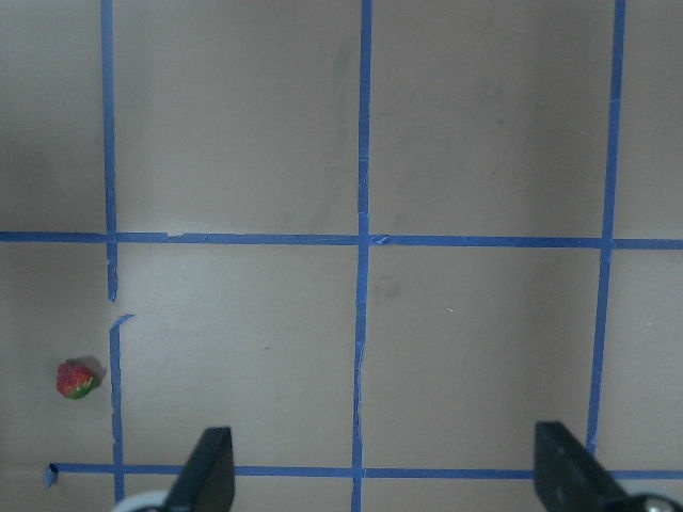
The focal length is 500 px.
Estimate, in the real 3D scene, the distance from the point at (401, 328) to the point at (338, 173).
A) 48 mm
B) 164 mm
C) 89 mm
B
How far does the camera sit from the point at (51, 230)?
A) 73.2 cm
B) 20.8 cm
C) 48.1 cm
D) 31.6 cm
C
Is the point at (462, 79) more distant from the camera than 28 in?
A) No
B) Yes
A
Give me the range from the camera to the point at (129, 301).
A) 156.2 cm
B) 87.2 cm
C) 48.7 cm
C
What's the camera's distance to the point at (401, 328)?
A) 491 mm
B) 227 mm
A
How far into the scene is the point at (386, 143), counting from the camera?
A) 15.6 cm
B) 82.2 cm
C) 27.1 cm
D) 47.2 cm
D
